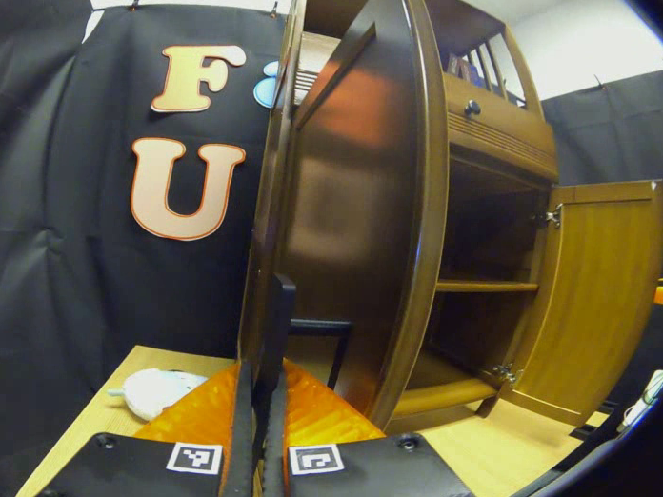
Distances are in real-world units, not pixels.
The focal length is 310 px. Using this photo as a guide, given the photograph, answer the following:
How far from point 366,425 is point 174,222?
75.8 centimetres

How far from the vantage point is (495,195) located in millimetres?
685

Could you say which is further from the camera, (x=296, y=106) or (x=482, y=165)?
(x=482, y=165)

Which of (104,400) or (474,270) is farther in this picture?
(474,270)

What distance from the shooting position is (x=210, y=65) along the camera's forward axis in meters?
0.700

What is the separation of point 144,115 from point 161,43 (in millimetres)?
334

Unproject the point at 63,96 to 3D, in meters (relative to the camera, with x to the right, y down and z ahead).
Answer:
(-0.769, -0.519, 0.530)

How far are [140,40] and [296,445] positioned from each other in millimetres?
1181

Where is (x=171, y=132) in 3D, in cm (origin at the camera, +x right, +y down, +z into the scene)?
(-42.1, -36.0, 68.8)

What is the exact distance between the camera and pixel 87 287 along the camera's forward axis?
2.166ft

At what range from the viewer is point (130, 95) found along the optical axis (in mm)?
648

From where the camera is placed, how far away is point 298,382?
0.121 m

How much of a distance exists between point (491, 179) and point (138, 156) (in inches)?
33.68

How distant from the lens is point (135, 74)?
644mm

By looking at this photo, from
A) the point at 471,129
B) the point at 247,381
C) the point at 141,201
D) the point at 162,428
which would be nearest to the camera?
the point at 162,428

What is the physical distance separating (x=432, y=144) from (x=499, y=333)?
0.651 m

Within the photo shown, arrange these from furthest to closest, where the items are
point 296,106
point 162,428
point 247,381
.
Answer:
point 296,106, point 247,381, point 162,428

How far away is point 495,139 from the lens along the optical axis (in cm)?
44.2

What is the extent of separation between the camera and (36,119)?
456 millimetres

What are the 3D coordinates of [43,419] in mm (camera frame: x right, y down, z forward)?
(-778, 628, 446)

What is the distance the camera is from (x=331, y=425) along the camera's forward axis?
0.088m

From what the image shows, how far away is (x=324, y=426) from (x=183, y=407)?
0.167 feet

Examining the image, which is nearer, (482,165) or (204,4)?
(482,165)
